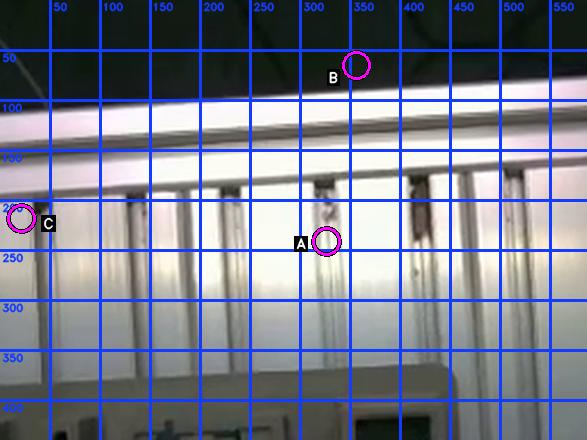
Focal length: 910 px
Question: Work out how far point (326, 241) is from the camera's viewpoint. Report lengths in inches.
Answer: 15.4

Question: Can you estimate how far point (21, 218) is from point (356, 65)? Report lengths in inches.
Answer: 36.1

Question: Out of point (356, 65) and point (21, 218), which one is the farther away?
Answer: point (356, 65)

